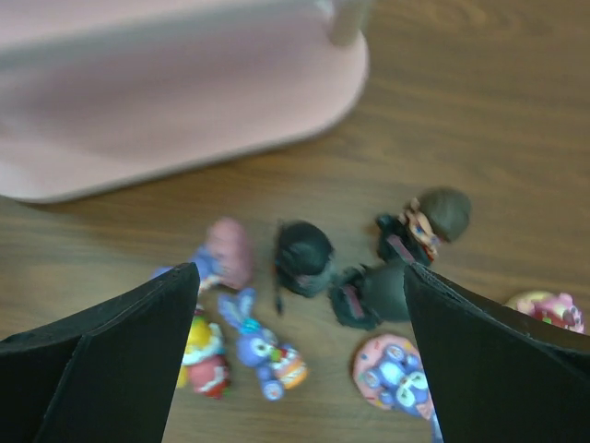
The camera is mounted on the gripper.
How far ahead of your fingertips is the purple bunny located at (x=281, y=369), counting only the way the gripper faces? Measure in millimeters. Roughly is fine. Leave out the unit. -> 13
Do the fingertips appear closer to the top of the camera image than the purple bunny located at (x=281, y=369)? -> yes
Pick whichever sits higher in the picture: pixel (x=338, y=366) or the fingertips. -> the fingertips
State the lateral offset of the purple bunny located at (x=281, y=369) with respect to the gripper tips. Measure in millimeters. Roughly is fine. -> left by 15
